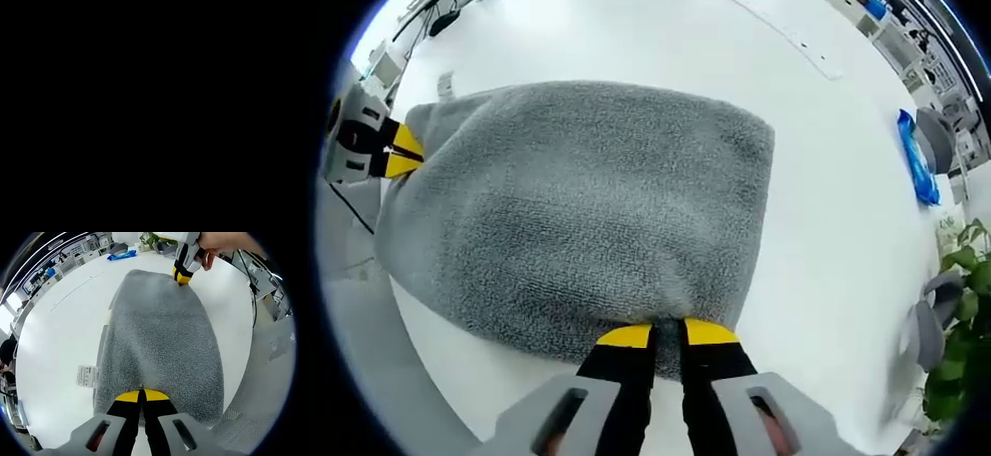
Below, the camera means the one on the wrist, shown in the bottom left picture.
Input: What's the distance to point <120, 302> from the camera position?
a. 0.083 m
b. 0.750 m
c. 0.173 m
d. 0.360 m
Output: c
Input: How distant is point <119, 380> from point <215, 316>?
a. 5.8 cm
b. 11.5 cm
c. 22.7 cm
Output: c
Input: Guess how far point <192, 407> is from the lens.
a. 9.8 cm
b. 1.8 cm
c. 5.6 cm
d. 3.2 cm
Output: a
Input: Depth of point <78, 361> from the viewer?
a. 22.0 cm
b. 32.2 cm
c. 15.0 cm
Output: c
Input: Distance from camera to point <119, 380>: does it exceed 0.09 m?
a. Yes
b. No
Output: a
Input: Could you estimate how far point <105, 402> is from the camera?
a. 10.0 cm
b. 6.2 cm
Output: a
